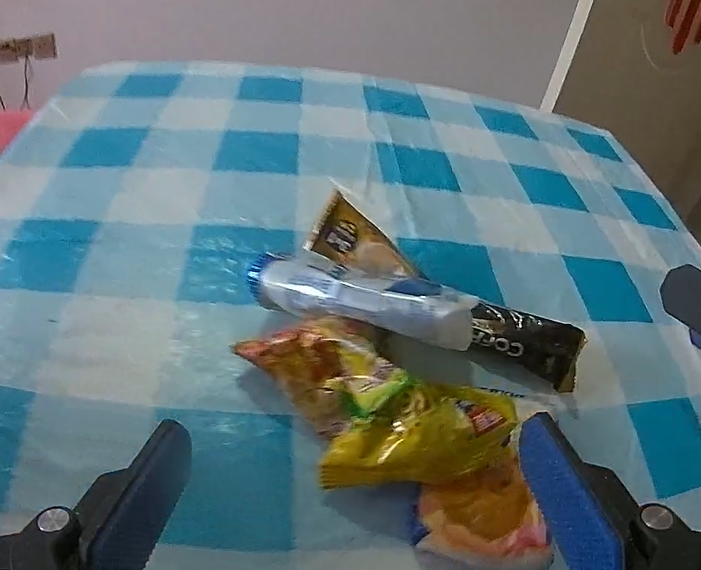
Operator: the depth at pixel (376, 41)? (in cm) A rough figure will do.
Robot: 127
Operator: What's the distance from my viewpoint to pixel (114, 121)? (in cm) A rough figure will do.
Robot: 31
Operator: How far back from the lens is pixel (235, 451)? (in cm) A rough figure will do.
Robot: 16
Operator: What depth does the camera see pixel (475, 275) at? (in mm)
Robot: 255
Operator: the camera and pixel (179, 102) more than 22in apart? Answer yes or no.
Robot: no
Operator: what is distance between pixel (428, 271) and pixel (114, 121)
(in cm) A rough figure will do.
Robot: 26
